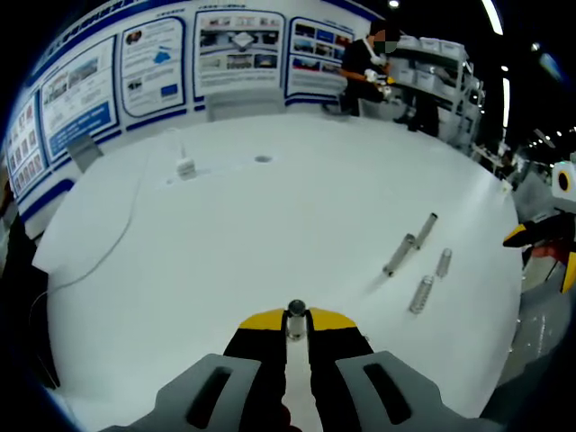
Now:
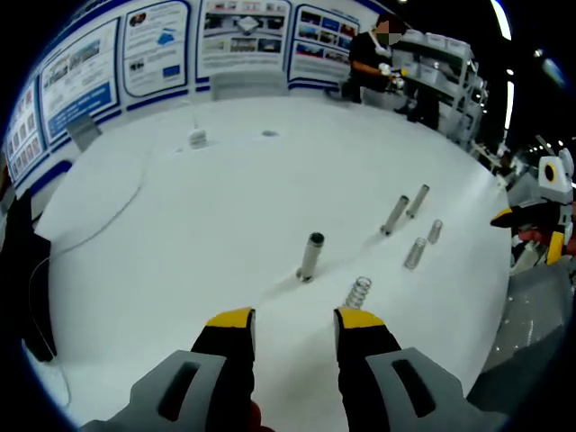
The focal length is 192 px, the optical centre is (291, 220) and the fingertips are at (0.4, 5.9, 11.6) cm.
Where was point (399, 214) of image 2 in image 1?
[404, 253]
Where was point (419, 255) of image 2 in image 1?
[426, 295]
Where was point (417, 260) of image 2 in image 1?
[423, 302]
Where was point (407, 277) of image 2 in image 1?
[411, 323]
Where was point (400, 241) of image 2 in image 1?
[404, 280]
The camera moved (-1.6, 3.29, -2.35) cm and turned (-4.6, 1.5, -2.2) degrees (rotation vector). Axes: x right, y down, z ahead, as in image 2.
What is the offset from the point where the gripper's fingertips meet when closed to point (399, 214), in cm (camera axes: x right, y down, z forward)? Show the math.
In image 1: (404, 253)
Lens distortion: too large to triangulate
Depth ≈ 20.2 cm
Right of the camera ≈ 12.8 cm
Down from the camera ≈ -0.7 cm
From the fingertips = (right, down, depth) - fingertips = (12.8, -0.7, 20.2) - (0.4, 5.9, 11.6) = (12.4, -6.6, 8.6) cm
Between the fingers? no
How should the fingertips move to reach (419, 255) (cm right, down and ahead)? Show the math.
In image 1: (426, 295)
Lens distortion: too large to triangulate
Depth ≈ 19.7 cm
Right of the camera ≈ 16.0 cm
Down from the camera ≈ 4.3 cm
From the fingertips = (right, down, depth) - fingertips = (16.0, 4.3, 19.7) - (0.4, 5.9, 11.6) = (15.6, -1.6, 8.1) cm
Between the fingers? no
